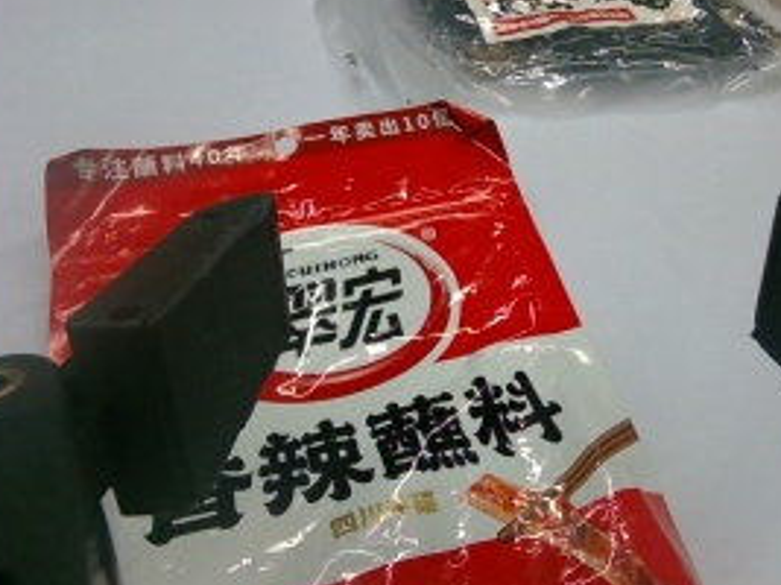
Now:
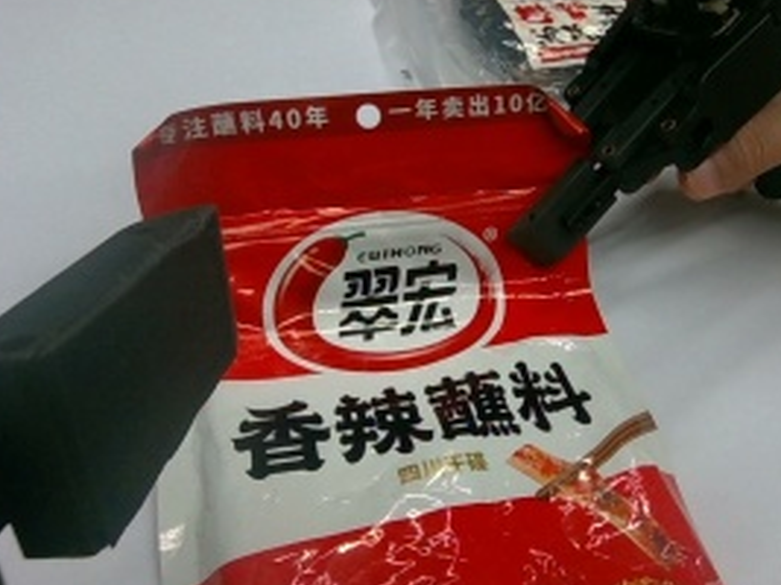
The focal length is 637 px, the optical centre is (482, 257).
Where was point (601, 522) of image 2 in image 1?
[574, 565]
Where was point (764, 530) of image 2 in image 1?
[769, 554]
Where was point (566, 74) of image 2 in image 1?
[523, 46]
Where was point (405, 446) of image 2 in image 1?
[340, 491]
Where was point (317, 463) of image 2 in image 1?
[233, 519]
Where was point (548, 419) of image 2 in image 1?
[511, 441]
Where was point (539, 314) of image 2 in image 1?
[500, 314]
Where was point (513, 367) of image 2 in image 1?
[470, 383]
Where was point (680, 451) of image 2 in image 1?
[667, 464]
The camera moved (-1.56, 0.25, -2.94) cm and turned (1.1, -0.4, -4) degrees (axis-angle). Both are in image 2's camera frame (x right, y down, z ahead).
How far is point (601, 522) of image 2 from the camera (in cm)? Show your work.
Same point in image 1: (574, 565)
Lens distortion: small
Corrected for the turn = (574, 565) rotated by (-1.1, 0.4, 4) degrees = (557, 586)
Parallax in y = 586 - 522 = 64 px
Pixels from centre = 586 - 257 = 329 px
Depth = (focal length · move down - pixels from centre · move ahead) / parallax = (637 · 0.25 - 329 · (-2.94)) / 64 = (159.25 - (-967.26)) / 64 = 1126.51 / 64 = 17.6 cm
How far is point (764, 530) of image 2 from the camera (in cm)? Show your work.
Same point in image 1: (769, 554)
Lens distortion: small
Corrected for the turn = (769, 554) rotated by (-1.1, 0.4, 4) degrees = (755, 590)
Parallax in y = 590 - 530 = 60 px
Pixels from centre = 590 - 257 = 333 px
Depth = (focal length · move down - pixels from centre · move ahead) / parallax = (637 · 0.25 - 333 · (-2.94)) / 60 = (159.25 - (-979.02)) / 60 = 1138.27 / 60 = 19.0 cm
